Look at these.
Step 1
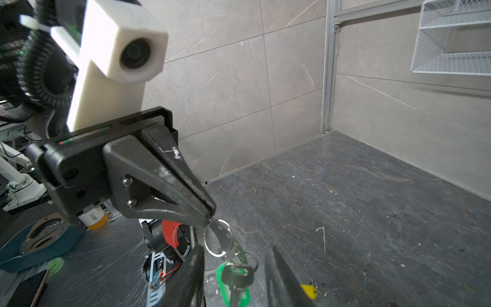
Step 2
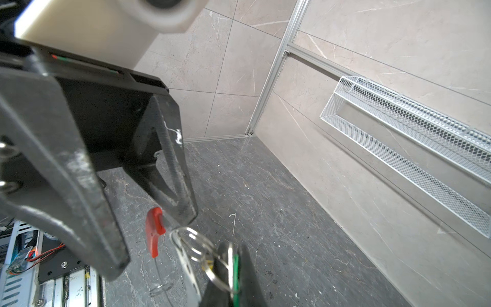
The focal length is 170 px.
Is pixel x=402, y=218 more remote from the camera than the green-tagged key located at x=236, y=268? Yes
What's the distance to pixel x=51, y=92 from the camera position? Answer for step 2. Approx. 6.8 centimeters
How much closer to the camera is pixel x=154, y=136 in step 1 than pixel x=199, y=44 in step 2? 47.0 centimeters
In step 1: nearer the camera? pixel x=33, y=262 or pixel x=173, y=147 Pixel x=173, y=147
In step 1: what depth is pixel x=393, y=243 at Approx. 39.1 centimeters
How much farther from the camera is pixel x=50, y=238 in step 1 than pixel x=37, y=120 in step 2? 54.9 centimeters
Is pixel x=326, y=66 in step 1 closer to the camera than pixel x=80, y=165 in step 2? No
